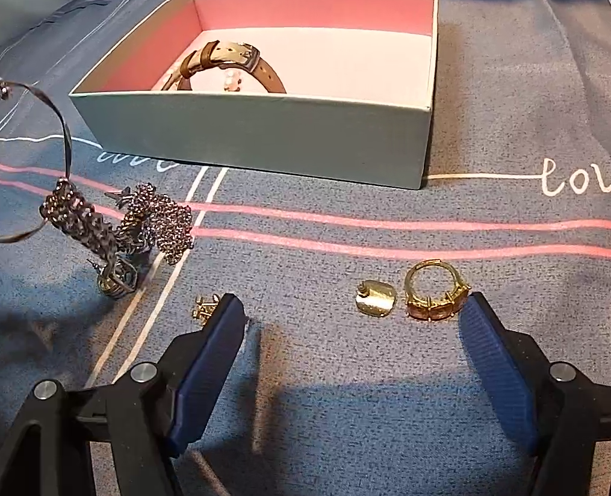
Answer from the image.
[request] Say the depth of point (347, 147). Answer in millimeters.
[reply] roughly 150 millimeters
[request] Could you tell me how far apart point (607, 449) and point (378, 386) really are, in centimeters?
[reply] roughly 8.9 centimeters
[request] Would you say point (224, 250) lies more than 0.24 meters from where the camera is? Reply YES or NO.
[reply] NO
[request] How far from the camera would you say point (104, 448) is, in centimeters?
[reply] roughly 11.6 centimeters
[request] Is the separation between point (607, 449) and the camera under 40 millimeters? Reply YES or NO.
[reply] NO
